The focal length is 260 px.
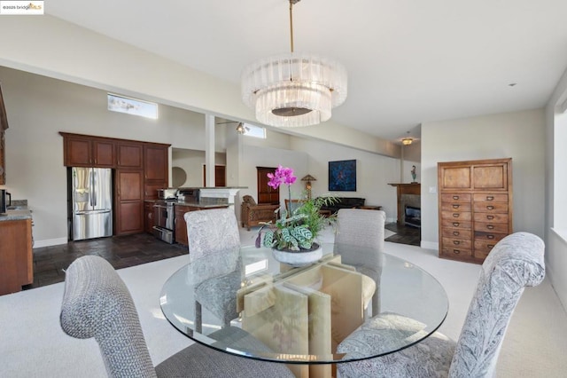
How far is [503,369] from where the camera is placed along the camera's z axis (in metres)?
1.69

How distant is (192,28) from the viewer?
80.0 inches

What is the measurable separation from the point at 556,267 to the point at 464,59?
8.53 ft

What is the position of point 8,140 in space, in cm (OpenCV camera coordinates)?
(-501, -88, 473)

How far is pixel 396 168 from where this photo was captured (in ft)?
27.6

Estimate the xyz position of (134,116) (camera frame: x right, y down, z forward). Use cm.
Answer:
(-362, -175, 630)

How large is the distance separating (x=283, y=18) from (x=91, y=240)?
5.93 meters

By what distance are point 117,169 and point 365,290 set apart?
6237mm

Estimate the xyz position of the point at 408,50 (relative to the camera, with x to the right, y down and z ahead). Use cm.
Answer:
(112, -124, 233)

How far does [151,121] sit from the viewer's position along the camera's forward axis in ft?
21.6

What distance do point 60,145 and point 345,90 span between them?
599 cm

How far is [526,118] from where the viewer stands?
406 centimetres

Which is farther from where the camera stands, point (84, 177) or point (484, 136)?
point (84, 177)

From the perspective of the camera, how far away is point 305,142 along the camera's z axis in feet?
33.5

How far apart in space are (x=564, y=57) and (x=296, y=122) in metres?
2.57

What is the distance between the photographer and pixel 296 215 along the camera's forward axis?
1.79 meters

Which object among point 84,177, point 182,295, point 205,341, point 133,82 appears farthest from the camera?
point 84,177

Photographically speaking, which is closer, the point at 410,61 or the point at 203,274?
the point at 203,274

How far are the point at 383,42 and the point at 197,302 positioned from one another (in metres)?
2.41

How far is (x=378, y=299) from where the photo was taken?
5.13 feet

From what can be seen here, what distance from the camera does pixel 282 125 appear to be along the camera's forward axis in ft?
7.88

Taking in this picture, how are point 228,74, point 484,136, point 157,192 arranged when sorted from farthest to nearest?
point 157,192 > point 484,136 > point 228,74
